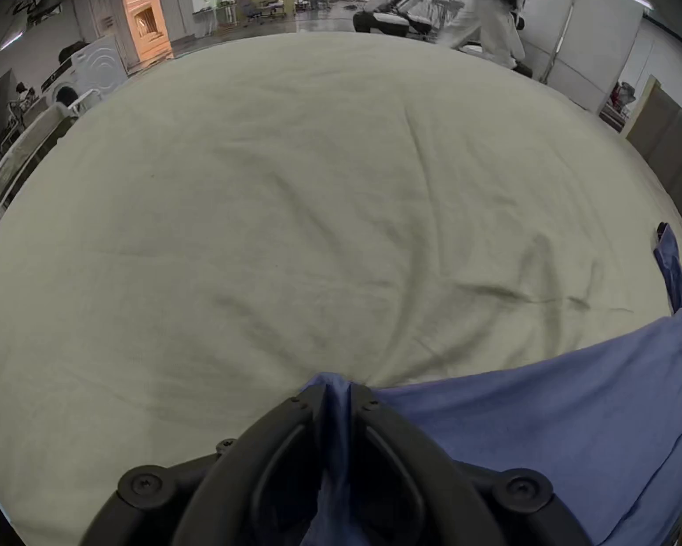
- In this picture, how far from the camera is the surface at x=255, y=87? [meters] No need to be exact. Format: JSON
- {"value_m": 0.23}
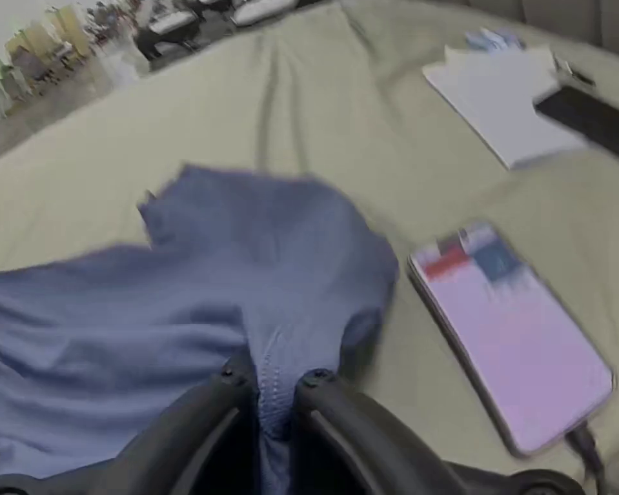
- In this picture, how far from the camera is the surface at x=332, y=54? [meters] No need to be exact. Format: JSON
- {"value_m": 0.59}
